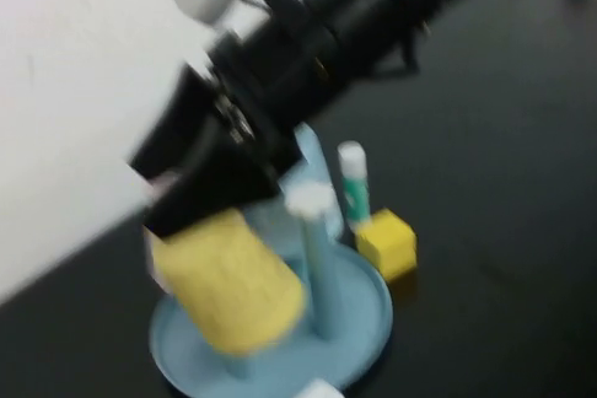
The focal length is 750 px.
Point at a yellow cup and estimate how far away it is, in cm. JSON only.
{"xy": [238, 291], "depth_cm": 48.1}
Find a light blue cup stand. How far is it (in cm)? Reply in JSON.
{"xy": [337, 340], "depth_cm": 60.4}
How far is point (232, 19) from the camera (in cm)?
83.6
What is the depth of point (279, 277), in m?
0.51
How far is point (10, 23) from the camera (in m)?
0.61
